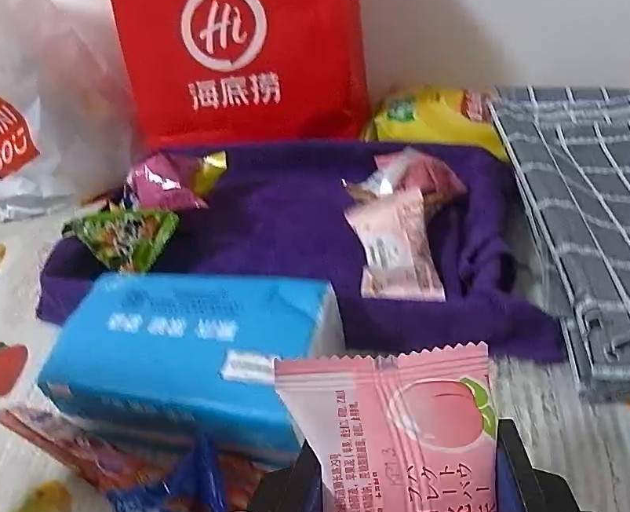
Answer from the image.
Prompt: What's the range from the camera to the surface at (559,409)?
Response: 22.4 cm

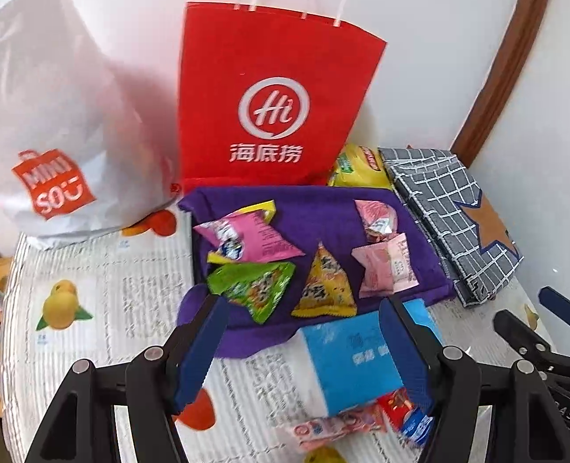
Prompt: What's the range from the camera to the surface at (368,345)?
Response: 22.9 cm

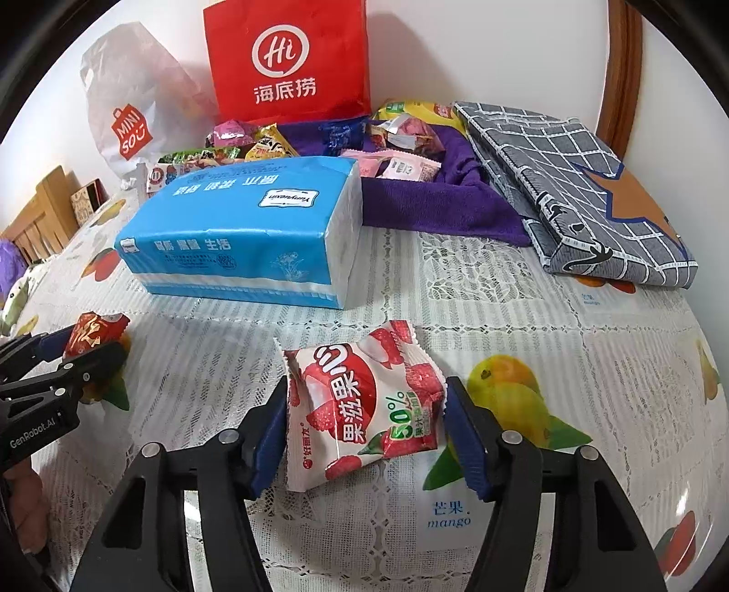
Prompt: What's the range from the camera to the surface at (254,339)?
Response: 14.1 cm

